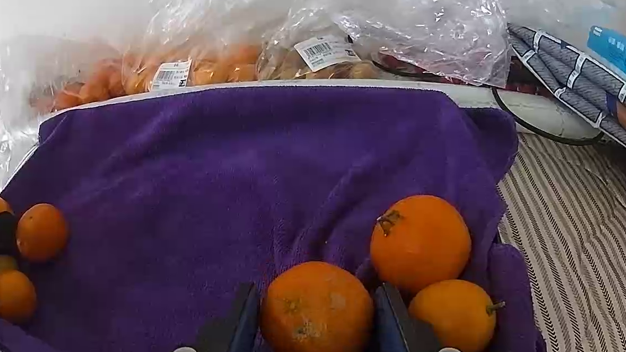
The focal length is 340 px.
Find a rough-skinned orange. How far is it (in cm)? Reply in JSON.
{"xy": [316, 314], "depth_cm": 10.3}
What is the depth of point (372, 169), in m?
0.197
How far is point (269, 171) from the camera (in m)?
0.206
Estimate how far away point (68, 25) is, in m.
0.345
